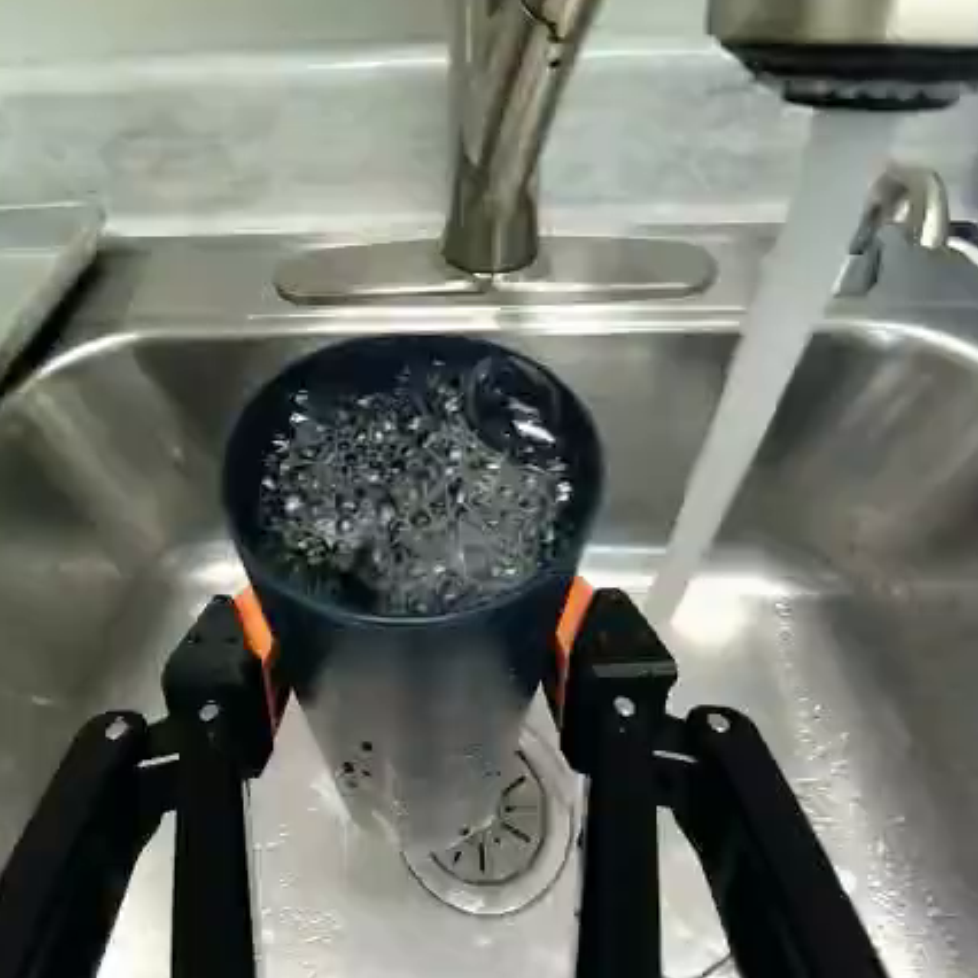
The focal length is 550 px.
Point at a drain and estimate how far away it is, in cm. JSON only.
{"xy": [510, 859], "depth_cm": 33.5}
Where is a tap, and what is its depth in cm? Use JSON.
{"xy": [852, 1], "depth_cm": 6.8}
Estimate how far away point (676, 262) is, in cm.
32.5
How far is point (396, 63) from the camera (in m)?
0.325
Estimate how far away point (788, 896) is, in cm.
8.6
